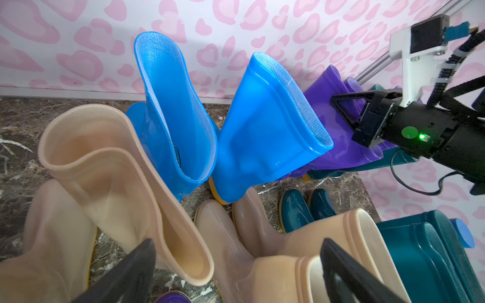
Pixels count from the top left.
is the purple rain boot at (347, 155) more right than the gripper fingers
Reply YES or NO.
YES.
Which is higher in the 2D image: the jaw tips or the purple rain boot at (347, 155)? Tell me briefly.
In the 2D image, the purple rain boot at (347, 155) appears higher than the jaw tips.
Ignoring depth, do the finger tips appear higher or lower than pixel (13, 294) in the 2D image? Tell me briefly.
The finger tips are higher in the 2D image.
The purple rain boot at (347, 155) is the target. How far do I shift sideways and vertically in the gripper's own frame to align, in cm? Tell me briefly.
It's 19.1 cm to the right and 4.9 cm down.
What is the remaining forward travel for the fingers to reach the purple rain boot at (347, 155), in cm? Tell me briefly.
19.5 cm or so.
